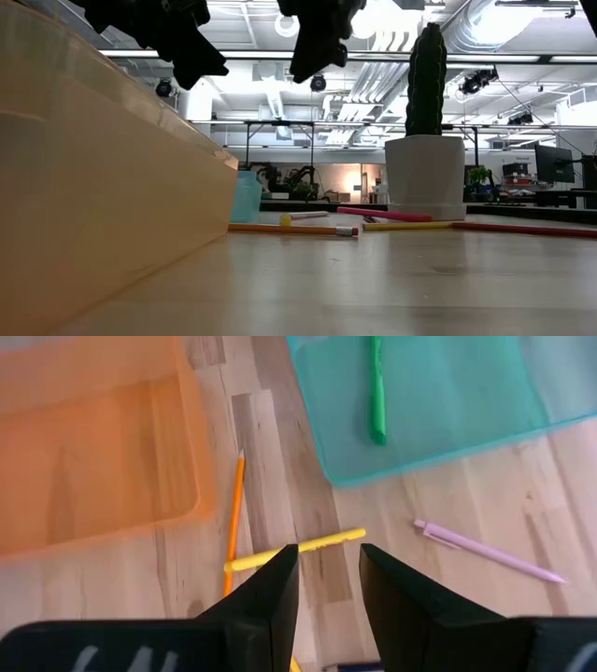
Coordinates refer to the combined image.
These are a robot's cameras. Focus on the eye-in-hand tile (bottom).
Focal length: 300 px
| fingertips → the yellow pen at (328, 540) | 7.1 inches. |
